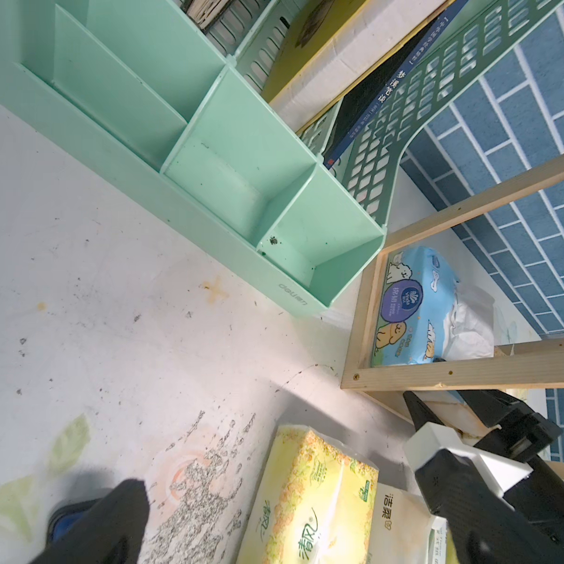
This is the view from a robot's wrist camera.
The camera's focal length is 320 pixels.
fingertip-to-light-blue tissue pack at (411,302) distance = 25.9 cm
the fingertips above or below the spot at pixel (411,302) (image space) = below
